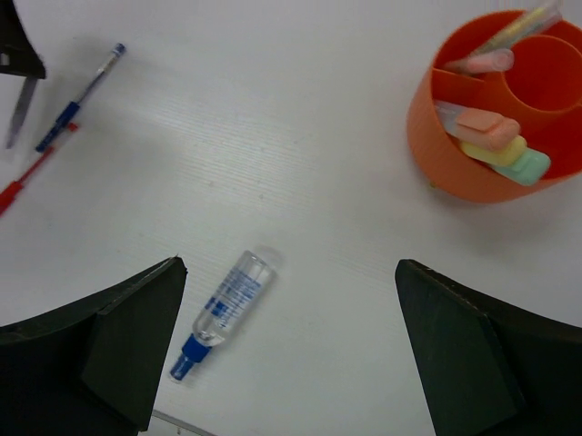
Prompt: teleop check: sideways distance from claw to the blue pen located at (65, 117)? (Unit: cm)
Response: 23.7 cm to the left.

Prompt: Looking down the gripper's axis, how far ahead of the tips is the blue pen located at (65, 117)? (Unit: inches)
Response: Roughly 9.6 in.

